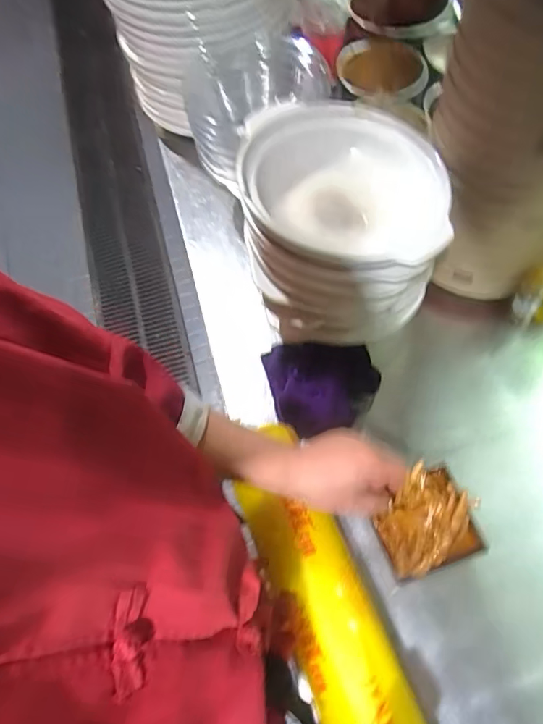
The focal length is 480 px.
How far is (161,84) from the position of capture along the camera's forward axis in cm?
94.8

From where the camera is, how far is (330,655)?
17.63 inches

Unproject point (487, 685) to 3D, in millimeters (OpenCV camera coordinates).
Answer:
(255, 381, 493)

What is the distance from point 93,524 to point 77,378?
97 millimetres

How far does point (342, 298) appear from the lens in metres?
0.612

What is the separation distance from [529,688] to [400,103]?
937 mm

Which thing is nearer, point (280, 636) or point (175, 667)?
point (175, 667)

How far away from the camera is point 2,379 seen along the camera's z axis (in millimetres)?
274

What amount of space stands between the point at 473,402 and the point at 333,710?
0.459 meters

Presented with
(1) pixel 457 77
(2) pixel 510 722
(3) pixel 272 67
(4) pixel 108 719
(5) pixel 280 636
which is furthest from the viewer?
(3) pixel 272 67

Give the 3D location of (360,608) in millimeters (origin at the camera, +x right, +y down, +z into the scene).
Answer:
(97, 268, 479)

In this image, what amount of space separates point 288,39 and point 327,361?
51.1 centimetres

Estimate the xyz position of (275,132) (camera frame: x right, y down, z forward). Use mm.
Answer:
(12, -295, 695)

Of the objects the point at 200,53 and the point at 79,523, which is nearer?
the point at 79,523

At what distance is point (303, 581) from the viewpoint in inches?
19.21

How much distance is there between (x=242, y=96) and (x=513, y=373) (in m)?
0.656

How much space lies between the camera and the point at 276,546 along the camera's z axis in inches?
20.33

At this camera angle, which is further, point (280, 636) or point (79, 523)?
point (280, 636)

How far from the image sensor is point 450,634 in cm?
52.9

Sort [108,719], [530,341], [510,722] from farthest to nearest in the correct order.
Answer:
[530,341] → [510,722] → [108,719]

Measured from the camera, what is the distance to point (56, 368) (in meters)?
0.303

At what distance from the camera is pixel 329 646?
0.452 m

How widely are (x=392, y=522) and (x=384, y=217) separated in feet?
1.285
